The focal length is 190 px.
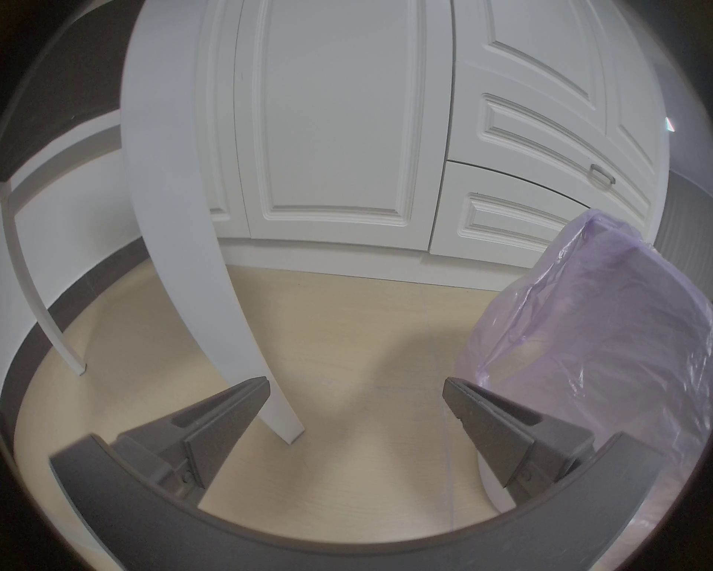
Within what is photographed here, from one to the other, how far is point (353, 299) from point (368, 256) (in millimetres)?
101

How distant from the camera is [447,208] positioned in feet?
1.07

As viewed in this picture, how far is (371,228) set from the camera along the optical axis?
37.0 centimetres

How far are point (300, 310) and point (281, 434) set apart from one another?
0.751 ft

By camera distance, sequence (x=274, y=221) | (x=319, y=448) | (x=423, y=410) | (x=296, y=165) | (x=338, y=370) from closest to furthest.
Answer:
1. (x=319, y=448)
2. (x=423, y=410)
3. (x=338, y=370)
4. (x=296, y=165)
5. (x=274, y=221)

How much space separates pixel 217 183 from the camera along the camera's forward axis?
34.4 centimetres

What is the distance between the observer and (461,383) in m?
0.08

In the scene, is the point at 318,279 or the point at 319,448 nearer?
the point at 319,448

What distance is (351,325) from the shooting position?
0.33 meters

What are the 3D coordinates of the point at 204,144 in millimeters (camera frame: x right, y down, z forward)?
(-332, -311, 291)

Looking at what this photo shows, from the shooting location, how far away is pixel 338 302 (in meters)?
0.38

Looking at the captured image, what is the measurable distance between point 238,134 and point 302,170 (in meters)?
0.16

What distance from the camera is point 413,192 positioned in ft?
1.05

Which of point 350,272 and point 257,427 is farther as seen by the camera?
point 350,272

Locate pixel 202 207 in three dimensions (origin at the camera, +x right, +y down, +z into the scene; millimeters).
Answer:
(-61, -31, 60)

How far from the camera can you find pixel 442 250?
37.4 centimetres

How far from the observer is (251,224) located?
396 mm

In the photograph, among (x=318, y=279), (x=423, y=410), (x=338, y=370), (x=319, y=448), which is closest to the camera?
(x=319, y=448)

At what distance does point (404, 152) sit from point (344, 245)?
0.22 meters

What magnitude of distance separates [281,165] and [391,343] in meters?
0.38

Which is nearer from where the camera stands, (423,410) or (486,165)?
(423,410)

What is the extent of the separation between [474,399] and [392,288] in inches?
14.21

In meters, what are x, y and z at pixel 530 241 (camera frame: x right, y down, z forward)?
(0.382, -0.097, 0.326)
